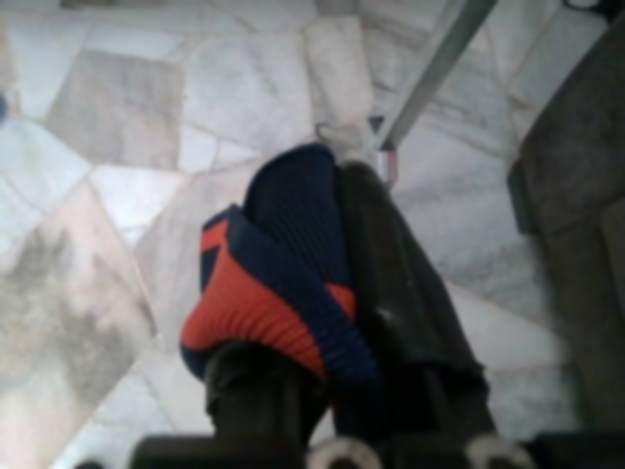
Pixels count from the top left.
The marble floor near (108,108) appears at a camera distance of 0.820m.
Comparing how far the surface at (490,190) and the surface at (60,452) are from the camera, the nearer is the surface at (60,452).
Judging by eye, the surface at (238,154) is 0.795m from the camera.
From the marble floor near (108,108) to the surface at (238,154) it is 0.296m.
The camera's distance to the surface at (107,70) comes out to 0.849m.
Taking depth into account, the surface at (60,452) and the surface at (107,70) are 0.734m apart.
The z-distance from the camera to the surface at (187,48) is 0.871m.
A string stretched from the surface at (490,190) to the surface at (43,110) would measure 0.934m.
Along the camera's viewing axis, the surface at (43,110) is 0.815m out.
